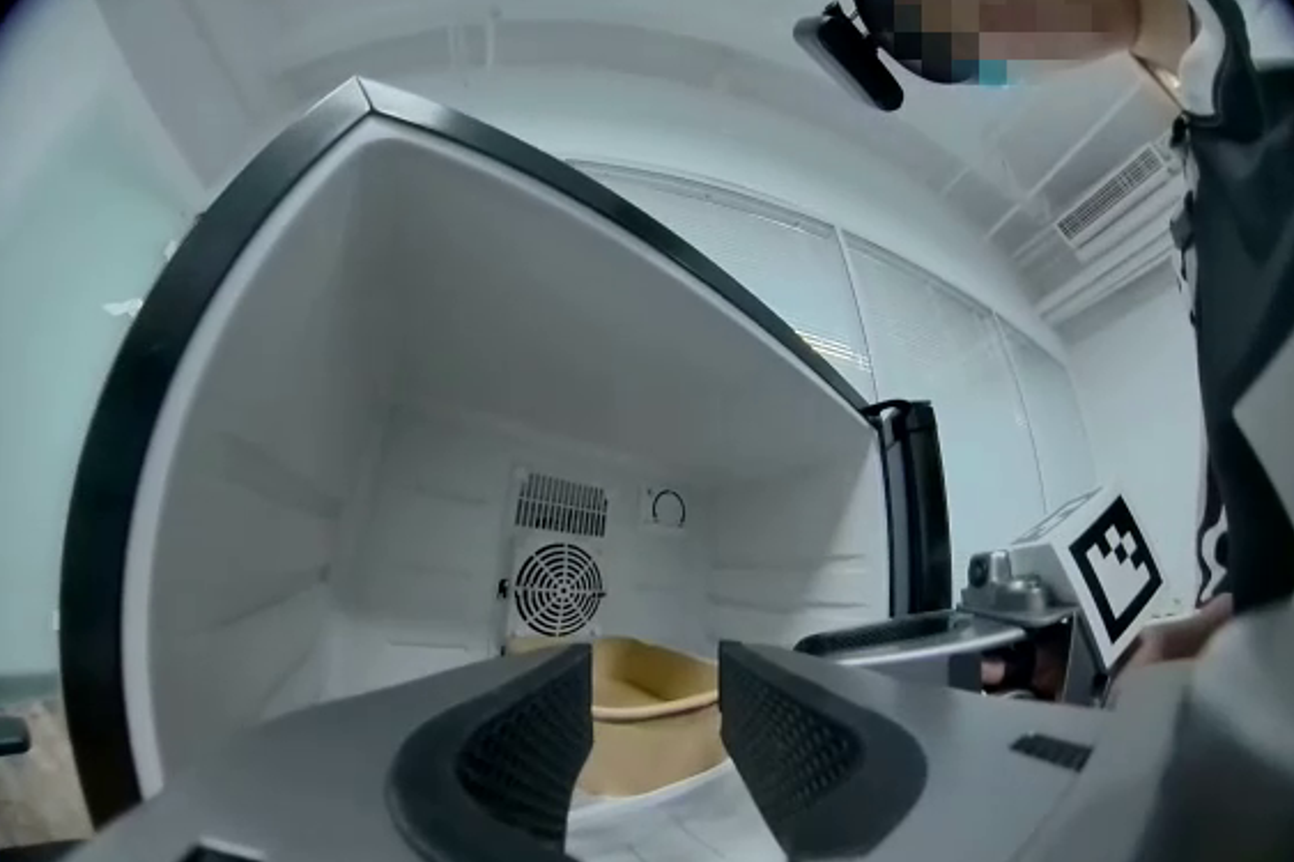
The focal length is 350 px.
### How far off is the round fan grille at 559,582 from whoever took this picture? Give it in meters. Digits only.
0.285

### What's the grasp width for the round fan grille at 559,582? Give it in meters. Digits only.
0.082

